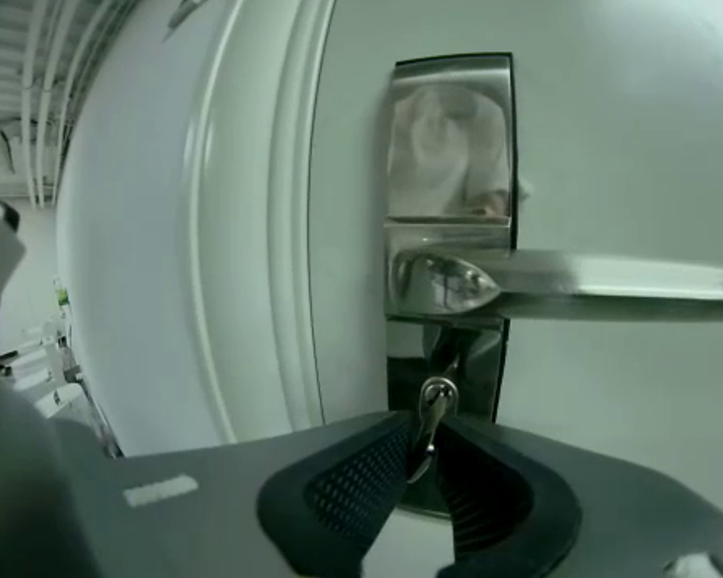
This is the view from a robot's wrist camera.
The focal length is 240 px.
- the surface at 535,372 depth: 11 centimeters.
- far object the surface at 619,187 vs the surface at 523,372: The surface at 523,372.
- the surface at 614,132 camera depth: 7 centimeters.
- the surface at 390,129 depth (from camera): 12 centimeters.
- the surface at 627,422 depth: 8 centimeters.
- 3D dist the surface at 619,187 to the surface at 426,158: 10 centimeters.
